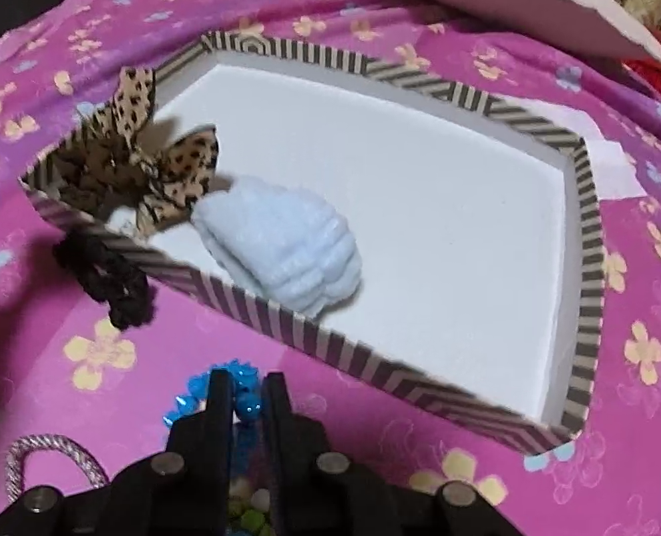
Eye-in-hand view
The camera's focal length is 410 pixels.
(1) the depth at the point at (232, 25)?
A: 38.1 inches
B: 15.3 inches
C: 24.1 inches
Solution: B
(2) Find the distance between the point at (65, 324) and the camera.
A: 3.3 inches
B: 15.8 inches
C: 7.2 inches
Solution: C
(3) Which of the point at (272, 273) and the point at (554, 307) is the camera farther from?
A: the point at (272, 273)
B: the point at (554, 307)
Solution: B
